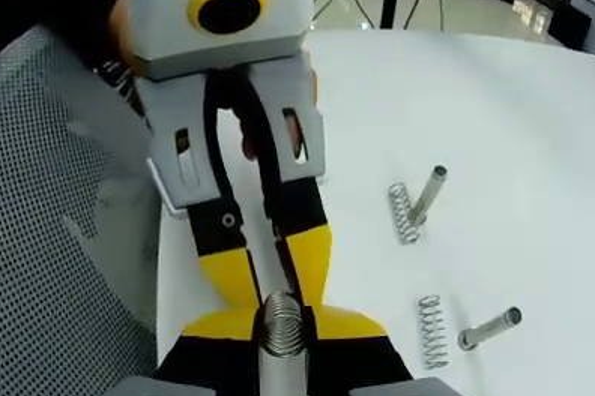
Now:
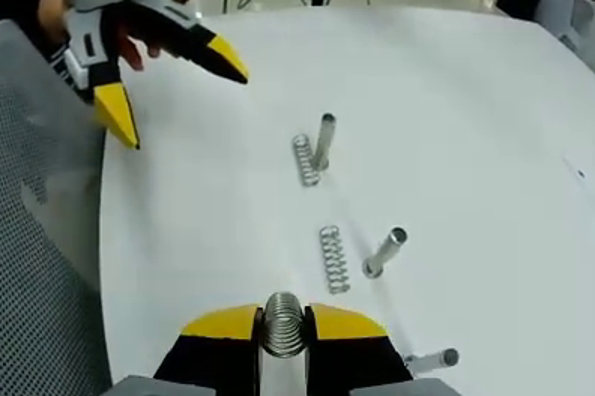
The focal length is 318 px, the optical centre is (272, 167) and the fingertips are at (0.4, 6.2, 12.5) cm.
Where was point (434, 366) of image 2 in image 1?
out of view
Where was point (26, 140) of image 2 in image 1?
[67, 157]
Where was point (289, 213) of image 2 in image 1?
[383, 273]
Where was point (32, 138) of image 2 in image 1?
[74, 156]
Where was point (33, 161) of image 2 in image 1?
[76, 179]
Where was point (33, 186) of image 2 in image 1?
[76, 206]
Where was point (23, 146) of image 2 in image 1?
[64, 163]
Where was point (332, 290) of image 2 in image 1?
[427, 363]
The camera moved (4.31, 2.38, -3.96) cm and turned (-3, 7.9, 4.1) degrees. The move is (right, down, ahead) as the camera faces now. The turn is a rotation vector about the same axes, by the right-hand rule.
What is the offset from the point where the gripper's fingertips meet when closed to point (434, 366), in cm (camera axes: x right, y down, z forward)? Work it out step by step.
In image 1: out of view, so can't triangulate
Estimated depth ≈ 14.1 cm
Right of the camera ≈ 9.5 cm
Down from the camera ≈ 11.6 cm
Offset = (right, down, depth) − fingertips = (9.5, 11.6, 14.1) − (0.4, 6.2, 12.5) = (9.1, 5.4, 1.6) cm
If I closed now, would that point be between the fingertips? no
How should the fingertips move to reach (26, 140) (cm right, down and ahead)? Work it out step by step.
In image 1: (67, 157)
Lens distortion: too large to triangulate
Estimated depth ≈ 22.2 cm
Right of the camera ≈ -22.1 cm
Down from the camera ≈ -2.5 cm
Offset = (right, down, depth) − fingertips = (-22.1, -2.5, 22.2) − (0.4, 6.2, 12.5) = (-22.5, -8.7, 9.7) cm
If I closed now, would that point be between the fingertips? no
